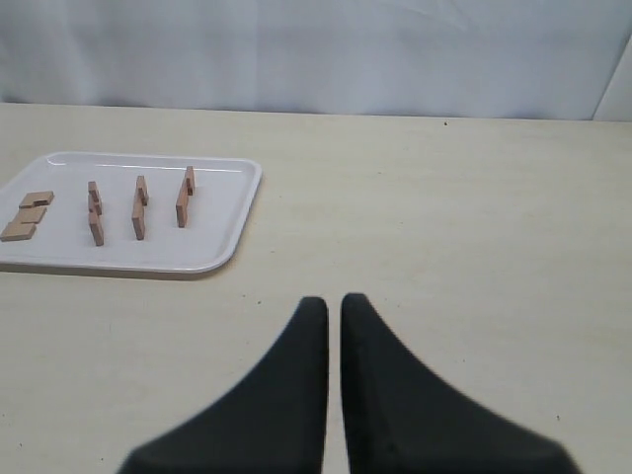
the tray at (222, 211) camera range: 48.8 cm
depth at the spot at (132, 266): 41.2 cm
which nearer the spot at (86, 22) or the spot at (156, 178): the spot at (156, 178)
